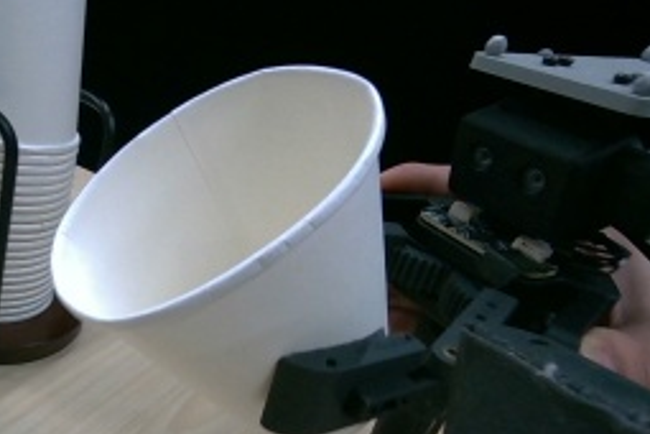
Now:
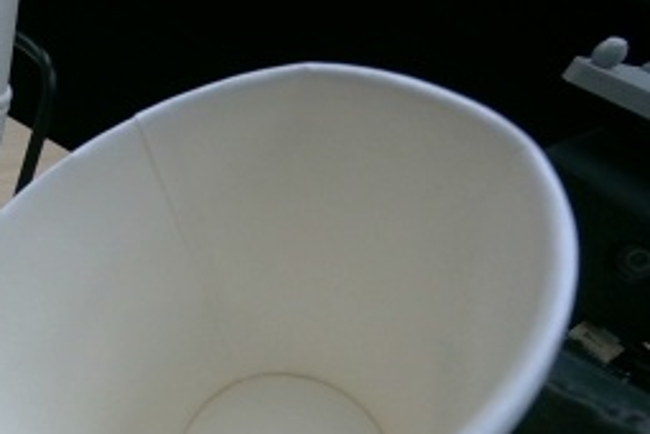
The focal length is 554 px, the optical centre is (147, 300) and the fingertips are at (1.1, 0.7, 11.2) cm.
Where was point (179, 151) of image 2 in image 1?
[201, 131]
